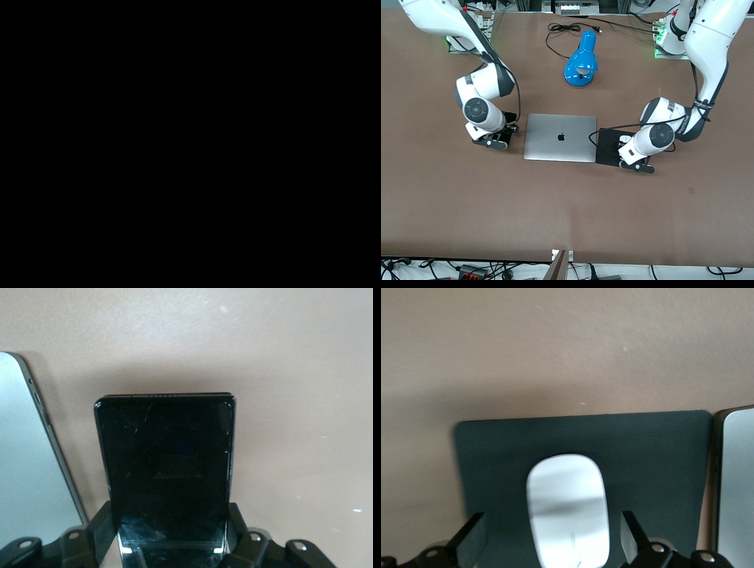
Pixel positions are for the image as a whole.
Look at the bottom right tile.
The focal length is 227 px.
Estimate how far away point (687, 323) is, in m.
0.165
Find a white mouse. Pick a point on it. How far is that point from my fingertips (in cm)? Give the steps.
Where the fingertips would meet: at (555, 516), depth ≈ 16.4 cm
White mouse: at (566, 506), depth ≈ 17.1 cm
Ahead = object depth - fingertip depth = 17.1 - 16.4 = 0.7 cm
Right of the fingertips ≈ 0.8 cm
Down from the fingertips ≈ -0.5 cm
Straight-line distance = sqrt(ahead^2 + right^2 + down^2) = sqrt(0.7^2 + 0.8^2 + (-0.5)^2) = 1.2 cm
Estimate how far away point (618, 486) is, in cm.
19.4
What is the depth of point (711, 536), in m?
0.216
